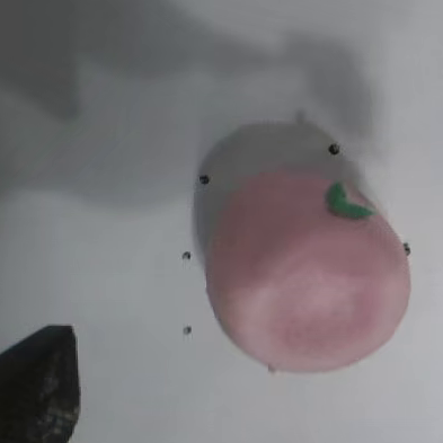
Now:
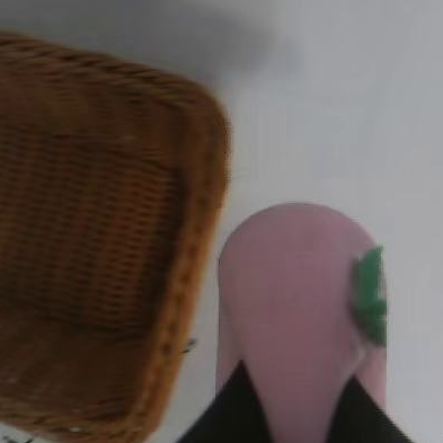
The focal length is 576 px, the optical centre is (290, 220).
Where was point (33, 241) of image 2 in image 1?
out of view
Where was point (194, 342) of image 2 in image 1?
out of view
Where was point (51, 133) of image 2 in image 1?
out of view
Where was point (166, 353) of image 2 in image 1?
out of view
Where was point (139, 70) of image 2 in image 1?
out of view
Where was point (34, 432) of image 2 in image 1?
out of view
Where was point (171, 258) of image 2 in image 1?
out of view
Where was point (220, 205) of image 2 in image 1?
out of view
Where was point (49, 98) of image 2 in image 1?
out of view
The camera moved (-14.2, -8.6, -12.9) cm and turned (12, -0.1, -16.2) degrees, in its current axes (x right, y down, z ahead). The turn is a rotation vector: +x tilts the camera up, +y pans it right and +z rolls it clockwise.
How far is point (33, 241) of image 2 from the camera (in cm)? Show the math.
Same point in image 1: out of view, so can't triangulate
Depth ≈ 35.3 cm
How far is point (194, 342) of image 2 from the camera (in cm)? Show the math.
Same point in image 1: out of view, so can't triangulate
Depth ≈ 35.1 cm
